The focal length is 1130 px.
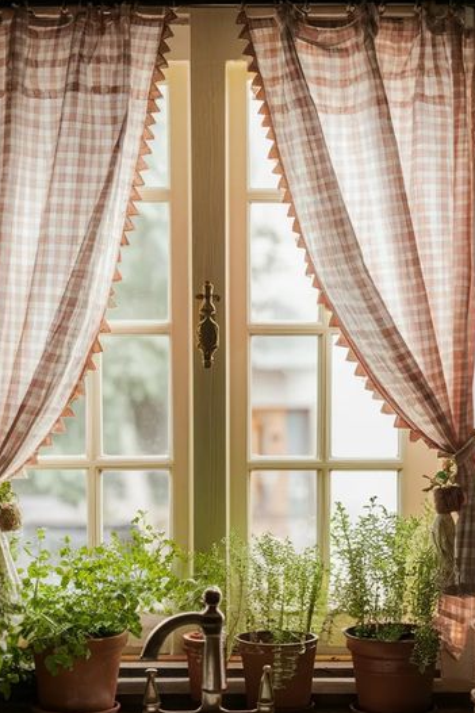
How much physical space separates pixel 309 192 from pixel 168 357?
0.56 meters

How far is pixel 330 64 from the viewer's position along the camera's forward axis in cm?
267

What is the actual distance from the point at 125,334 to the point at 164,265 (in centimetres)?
20

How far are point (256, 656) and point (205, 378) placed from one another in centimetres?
68

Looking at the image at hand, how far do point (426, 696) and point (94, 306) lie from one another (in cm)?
118

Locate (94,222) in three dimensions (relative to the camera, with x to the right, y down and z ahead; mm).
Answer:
(-329, -307, 2595)

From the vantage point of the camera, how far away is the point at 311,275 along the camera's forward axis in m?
2.65

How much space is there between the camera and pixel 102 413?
2865 mm

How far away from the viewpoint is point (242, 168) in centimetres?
288

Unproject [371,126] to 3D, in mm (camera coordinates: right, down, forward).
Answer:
(309, -532, 2650)

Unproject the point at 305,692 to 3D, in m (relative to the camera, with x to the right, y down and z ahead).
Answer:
(0.16, 0.77, 2.57)

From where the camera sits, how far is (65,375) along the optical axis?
8.52 feet

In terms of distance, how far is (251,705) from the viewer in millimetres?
2555

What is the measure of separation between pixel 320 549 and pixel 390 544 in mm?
280

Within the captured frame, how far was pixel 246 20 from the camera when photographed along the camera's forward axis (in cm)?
266

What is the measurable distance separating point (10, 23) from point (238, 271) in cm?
80

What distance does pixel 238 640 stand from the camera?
2.59m

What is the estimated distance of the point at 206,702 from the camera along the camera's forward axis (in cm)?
244
